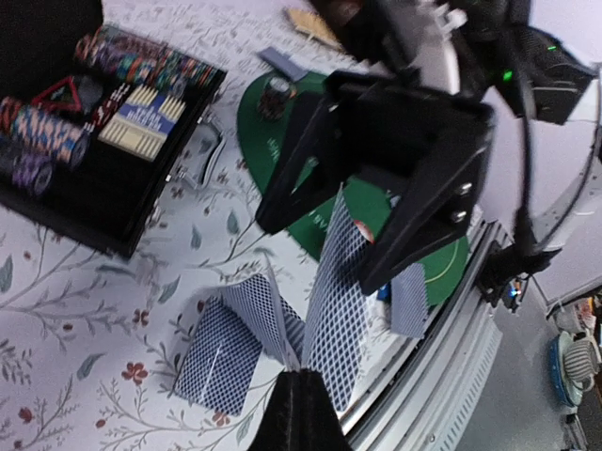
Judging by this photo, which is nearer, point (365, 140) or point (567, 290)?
point (365, 140)

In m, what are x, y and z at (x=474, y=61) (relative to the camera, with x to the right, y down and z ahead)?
(0.114, -0.104, 0.169)

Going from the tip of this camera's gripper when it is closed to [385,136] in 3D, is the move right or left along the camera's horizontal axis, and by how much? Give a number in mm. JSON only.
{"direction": "right", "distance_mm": 46}

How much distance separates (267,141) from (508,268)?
1.617 ft

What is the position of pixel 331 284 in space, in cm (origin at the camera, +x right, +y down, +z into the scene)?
(1.3, 2.5, 12.5)

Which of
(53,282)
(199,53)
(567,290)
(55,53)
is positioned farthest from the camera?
(567,290)

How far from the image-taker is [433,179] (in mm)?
120

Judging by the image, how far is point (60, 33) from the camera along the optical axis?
0.270 m

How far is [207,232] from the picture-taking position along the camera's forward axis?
304 millimetres

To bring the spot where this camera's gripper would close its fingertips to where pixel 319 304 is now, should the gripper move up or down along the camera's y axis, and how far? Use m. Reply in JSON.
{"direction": "up", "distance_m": 0.019}

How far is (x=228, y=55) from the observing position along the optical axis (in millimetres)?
484

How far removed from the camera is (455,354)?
393 mm

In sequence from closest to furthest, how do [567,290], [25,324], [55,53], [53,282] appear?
1. [25,324]
2. [53,282]
3. [55,53]
4. [567,290]

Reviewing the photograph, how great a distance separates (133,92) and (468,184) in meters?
0.339

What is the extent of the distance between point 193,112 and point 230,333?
231 mm

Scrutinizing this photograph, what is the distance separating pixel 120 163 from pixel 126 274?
107 mm

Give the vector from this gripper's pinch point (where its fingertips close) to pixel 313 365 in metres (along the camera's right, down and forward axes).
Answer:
(0.006, 0.007, 0.028)

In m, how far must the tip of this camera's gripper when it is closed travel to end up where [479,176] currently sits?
0.112

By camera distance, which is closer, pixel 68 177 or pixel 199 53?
pixel 68 177

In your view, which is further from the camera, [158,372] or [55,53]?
[55,53]

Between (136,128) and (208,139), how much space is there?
0.096m

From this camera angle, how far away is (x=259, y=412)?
23.8 cm

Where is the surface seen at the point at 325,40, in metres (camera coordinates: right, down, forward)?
(0.067, -0.439, 0.695)

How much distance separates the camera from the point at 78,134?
0.754 feet

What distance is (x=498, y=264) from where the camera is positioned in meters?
0.539

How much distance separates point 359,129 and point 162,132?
22.0cm

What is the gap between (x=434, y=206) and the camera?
121mm
